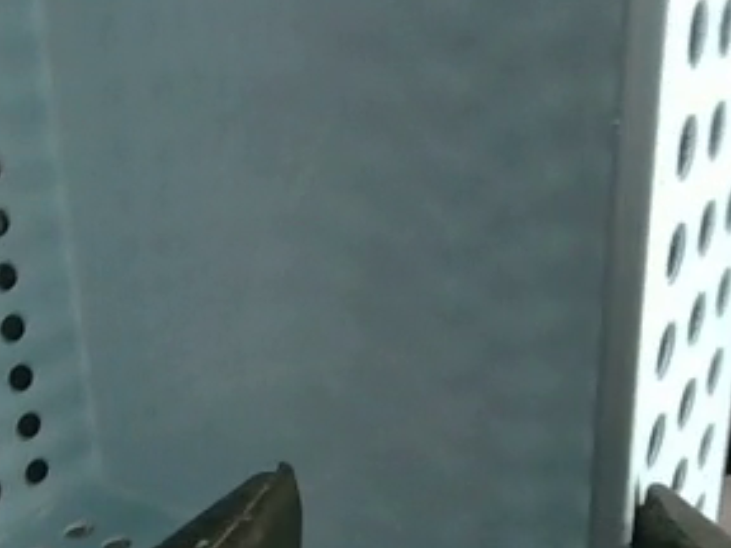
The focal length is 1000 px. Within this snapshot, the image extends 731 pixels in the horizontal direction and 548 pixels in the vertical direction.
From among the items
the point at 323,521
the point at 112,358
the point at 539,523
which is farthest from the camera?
the point at 112,358

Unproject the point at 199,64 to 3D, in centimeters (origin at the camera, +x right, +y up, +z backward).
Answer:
(-3.7, 4.7, -23.5)

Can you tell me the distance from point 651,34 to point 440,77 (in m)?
0.10

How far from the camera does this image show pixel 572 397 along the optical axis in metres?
0.21

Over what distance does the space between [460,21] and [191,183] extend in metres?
0.08

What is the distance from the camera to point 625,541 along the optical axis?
124 millimetres

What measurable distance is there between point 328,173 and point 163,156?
47mm

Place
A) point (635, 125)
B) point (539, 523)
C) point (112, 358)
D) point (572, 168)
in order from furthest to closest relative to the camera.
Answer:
1. point (112, 358)
2. point (539, 523)
3. point (572, 168)
4. point (635, 125)

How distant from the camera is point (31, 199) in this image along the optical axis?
10.81 inches

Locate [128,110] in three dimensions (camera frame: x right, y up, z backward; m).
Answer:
(-0.057, 0.039, -0.252)

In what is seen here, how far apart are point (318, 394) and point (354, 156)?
0.199 ft

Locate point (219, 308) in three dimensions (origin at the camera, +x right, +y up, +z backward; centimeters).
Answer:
(-3.6, -0.9, -25.3)

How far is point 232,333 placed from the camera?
25.3 cm

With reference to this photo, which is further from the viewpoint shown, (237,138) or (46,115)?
(46,115)

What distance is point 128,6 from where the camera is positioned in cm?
24.2

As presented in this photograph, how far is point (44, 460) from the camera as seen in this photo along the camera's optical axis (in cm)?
28.8

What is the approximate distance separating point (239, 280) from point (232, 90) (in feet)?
0.15

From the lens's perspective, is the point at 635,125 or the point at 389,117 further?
the point at 389,117

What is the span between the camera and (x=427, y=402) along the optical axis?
228 millimetres

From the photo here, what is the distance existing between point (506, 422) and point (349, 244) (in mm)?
53

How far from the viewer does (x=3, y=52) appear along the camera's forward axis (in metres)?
0.26

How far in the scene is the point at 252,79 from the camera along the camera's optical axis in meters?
0.23

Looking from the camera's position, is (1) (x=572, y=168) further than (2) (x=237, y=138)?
No
